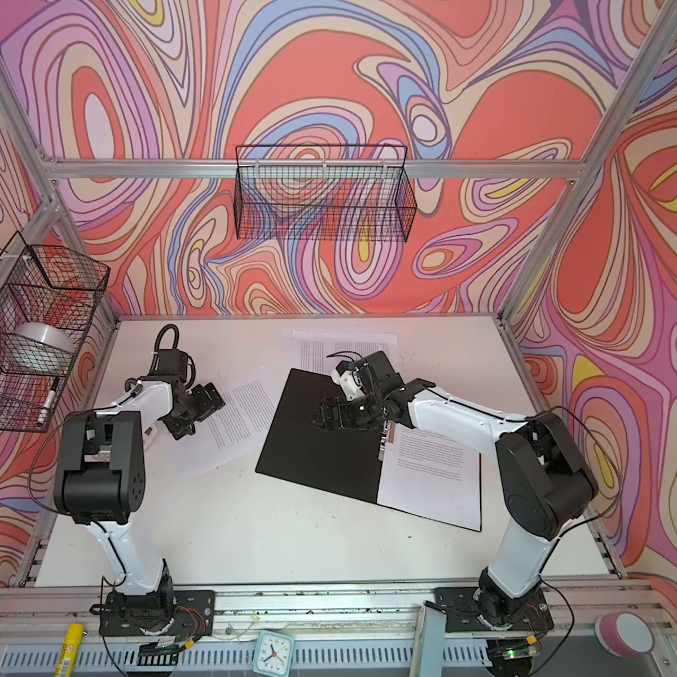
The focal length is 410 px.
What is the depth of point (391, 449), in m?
0.961
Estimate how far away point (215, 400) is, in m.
0.920
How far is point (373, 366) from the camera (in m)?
0.756
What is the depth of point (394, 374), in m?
0.757
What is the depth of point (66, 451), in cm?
51.0
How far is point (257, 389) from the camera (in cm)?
106.8
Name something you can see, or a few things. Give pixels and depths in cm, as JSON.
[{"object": "silver tape roll", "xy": [46, 347], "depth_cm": 70.8}]
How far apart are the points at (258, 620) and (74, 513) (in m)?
0.423
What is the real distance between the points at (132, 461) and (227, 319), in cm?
80.9
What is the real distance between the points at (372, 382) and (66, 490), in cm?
50.5
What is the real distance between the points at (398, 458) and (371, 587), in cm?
27.9
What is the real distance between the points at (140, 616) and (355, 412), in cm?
51.1
